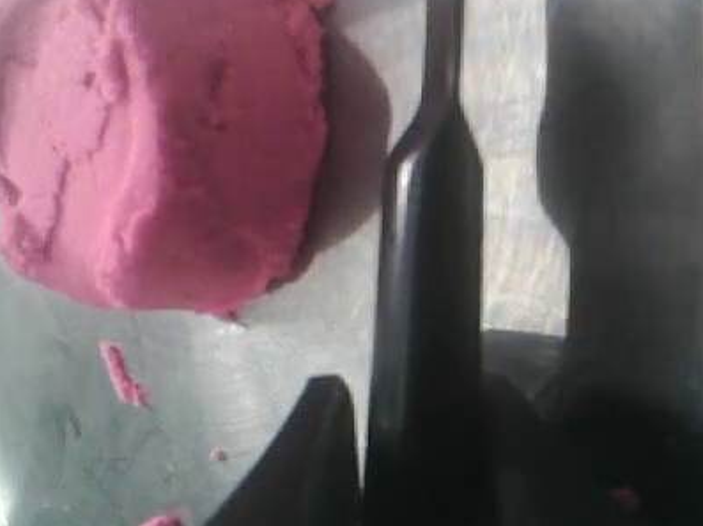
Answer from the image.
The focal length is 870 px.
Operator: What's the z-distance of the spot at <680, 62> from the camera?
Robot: 10.7 cm
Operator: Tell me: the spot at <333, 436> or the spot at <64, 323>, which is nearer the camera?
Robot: the spot at <333, 436>
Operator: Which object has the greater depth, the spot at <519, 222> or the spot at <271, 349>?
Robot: the spot at <271, 349>
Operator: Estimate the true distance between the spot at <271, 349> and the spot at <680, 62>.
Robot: 8.5 cm
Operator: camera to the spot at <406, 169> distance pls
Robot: 10.2 cm
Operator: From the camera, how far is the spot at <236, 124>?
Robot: 13.2 cm
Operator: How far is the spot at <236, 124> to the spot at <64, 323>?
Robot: 8.6 cm
